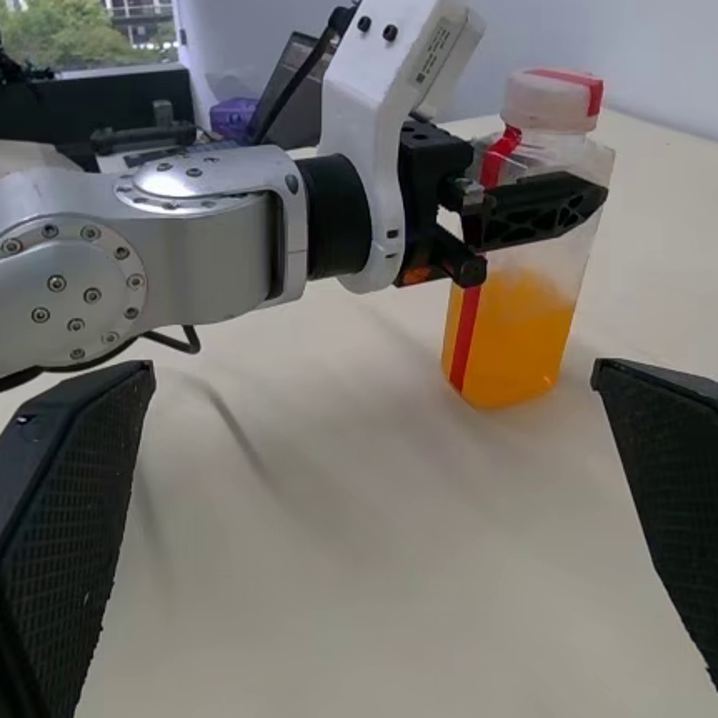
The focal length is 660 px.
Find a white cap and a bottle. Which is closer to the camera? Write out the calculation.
White cap: at (555, 100), depth ≈ 26.6 cm
Bottle: at (507, 325), depth ≈ 32.1 cm
Comparison: 26.6 < 32.1
Closer to the camera: white cap
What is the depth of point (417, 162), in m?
0.243
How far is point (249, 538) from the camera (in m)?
0.273
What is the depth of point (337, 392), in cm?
35.6
